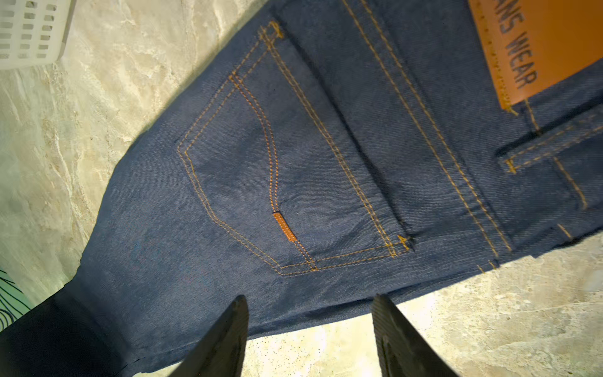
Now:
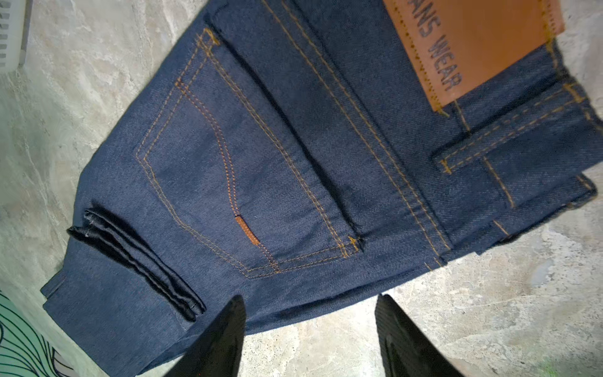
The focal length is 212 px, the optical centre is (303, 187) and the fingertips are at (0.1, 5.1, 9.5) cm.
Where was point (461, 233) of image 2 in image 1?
[525, 235]
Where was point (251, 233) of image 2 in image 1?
[289, 230]
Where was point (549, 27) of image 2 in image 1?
out of view
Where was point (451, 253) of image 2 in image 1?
[508, 255]
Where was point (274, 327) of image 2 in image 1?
[304, 327]
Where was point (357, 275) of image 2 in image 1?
[405, 275]
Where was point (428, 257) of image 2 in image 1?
[485, 258]
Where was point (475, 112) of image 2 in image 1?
[546, 111]
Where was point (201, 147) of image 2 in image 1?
[246, 141]
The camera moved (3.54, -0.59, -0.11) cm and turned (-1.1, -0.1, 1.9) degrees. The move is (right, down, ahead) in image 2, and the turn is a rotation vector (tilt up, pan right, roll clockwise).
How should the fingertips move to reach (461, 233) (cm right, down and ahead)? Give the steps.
In image 1: (525, 235)
Lens distortion: small
With the camera's turn undone = (525, 235) rotated by (1.1, 0.1, -1.9) degrees = (526, 223)
Parallax in x = 526 - 461 = 65 px
Pixels from centre = 526 - 303 = 223 px
Depth = (focal length · move right - pixels from centre · move ahead) / parallax = (212 · 3.54 - 223 · (-0.11)) / 65 = (750.48 - (-24.53)) / 65 = 775.01 / 65 = 11.9 cm
Right of the camera ≈ 8.9 cm
Down from the camera ≈ 2.4 cm
From the fingertips = (right, down, depth) - fingertips = (8.9, 2.4, 11.9) - (0.1, 5.1, 9.5) = (8.8, -2.7, 2.4) cm
Between the fingers? no
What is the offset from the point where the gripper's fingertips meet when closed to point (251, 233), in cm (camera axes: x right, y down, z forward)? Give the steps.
In image 1: (289, 230)
Lens distortion: small
With the camera's turn undone = (289, 230) rotated by (1.1, 0.1, -1.9) degrees = (291, 226)
Parallax in x = 291 - 251 = 40 px
Pixels from centre = 291 - 303 = -12 px
Depth = (focal length · move right - pixels from centre · move ahead) / parallax = (212 · 3.54 - (-12) · (-0.11)) / 40 = (750.48 - 1.32) / 40 = 749.16 / 40 = 18.7 cm
Right of the camera ≈ -4.6 cm
Down from the camera ≈ 3.8 cm
From the fingertips = (right, down, depth) - fingertips = (-4.6, 3.8, 18.7) - (0.1, 5.1, 9.5) = (-4.7, -1.3, 9.2) cm
Between the fingers? no
